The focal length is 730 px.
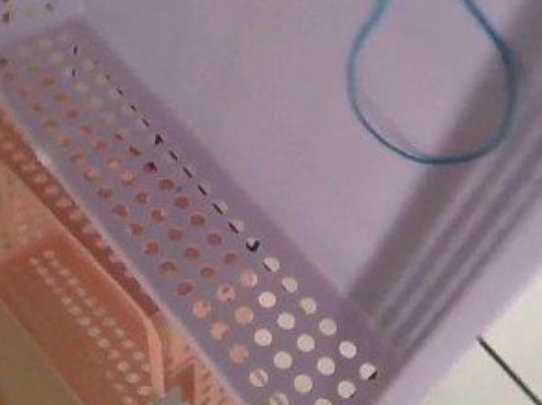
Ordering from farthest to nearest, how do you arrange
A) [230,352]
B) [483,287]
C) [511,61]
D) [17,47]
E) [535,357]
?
[17,47], [230,352], [535,357], [511,61], [483,287]

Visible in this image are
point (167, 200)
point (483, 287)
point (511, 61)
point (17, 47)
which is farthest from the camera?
point (17, 47)

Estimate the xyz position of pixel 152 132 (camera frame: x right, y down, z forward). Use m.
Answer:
(-0.070, -0.041, 0.425)

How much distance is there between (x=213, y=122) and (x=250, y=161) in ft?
0.11

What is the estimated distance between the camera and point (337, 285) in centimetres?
37.7

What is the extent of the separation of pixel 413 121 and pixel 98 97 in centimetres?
21.4

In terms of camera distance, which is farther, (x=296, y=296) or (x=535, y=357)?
(x=296, y=296)

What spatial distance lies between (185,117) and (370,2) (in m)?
0.17

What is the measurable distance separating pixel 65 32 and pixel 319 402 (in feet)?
0.92

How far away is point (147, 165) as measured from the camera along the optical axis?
16.20 inches

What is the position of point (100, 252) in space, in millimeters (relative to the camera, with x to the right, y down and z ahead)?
(-98, 29, 417)

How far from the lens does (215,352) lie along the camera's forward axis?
34.6 centimetres

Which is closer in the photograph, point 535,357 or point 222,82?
point 535,357

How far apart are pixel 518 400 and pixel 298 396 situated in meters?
0.10

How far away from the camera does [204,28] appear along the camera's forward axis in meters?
0.38

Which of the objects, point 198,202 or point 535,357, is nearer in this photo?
point 535,357

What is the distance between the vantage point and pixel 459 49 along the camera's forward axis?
26.4 cm

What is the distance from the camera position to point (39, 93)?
0.43 metres

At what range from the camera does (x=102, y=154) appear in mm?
409

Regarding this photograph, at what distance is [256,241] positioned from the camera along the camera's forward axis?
39.2 cm

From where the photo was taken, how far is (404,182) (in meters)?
0.32

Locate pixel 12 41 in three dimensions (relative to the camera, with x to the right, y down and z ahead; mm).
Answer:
(-162, -101, 444)

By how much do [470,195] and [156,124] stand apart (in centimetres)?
20.5
